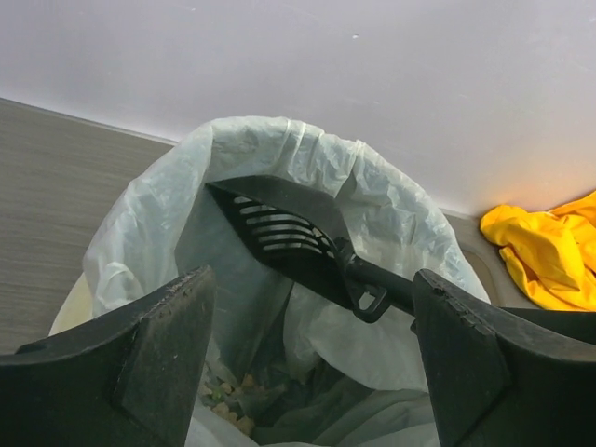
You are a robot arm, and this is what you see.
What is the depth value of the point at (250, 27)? about 480 mm
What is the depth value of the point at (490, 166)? about 714 mm
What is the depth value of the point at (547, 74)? about 567 mm
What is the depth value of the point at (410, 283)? about 221 mm
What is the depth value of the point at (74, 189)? about 479 mm
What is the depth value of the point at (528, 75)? about 566 mm
